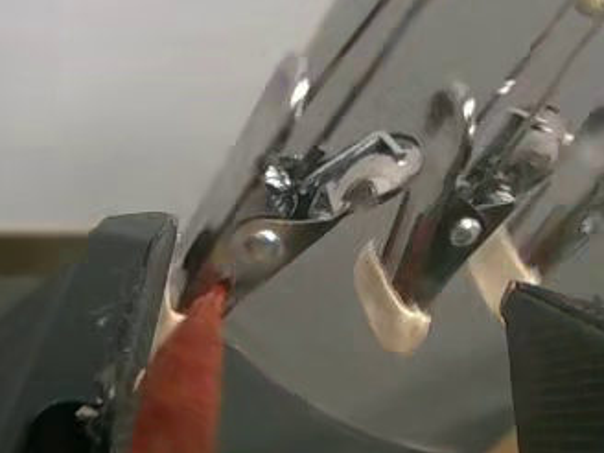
Point (131, 220) — depth? (Unit: cm)

I'd estimate 9.3cm.

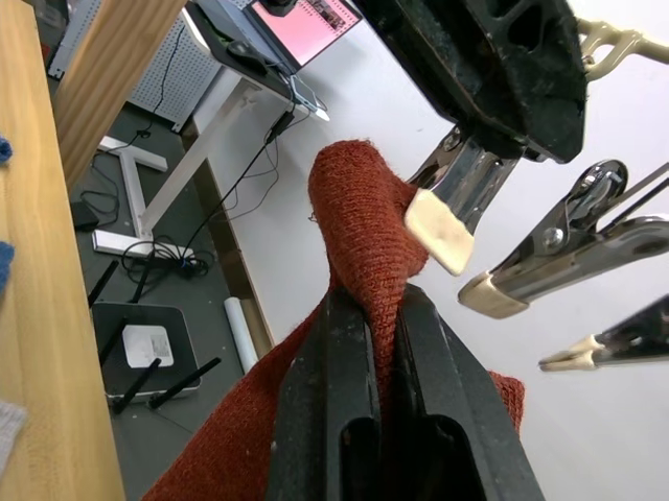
Point (600, 43) — depth? (Unit: cm)

I'd estimate 11.0cm.

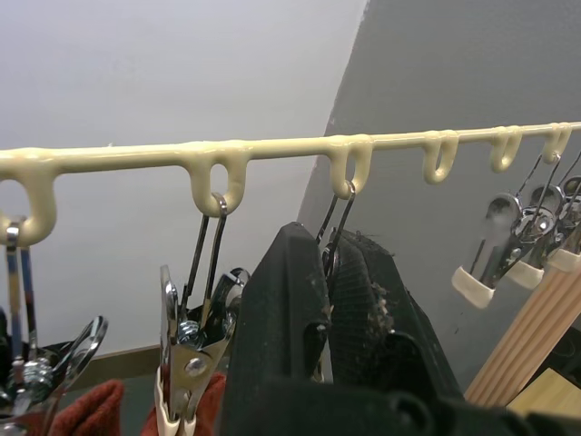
Point (561, 28) — depth? (Unit: cm)

I'd estimate 51.7cm.

